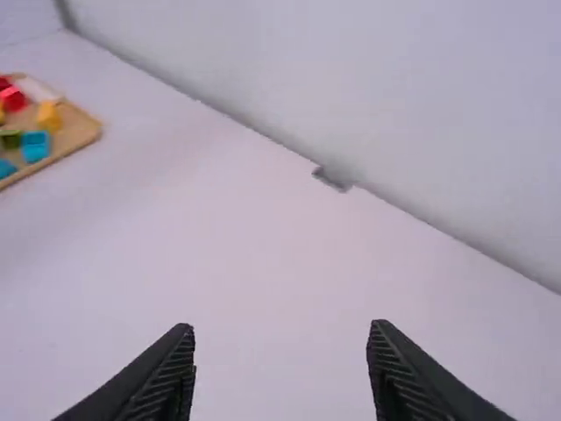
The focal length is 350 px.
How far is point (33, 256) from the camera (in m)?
0.425
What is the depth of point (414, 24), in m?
0.402
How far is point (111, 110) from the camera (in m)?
0.629
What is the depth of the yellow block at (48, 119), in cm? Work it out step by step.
Real size ≈ 5.4 cm
Opposite edges: (42, 102), (53, 132)
Size in the image = sqrt((53 - 42)^2 + (132 - 102)^2) = 32 px
Distance from the camera = focal length * real size / size in the image = 350 * 5.4 / 32 = 59.1 cm
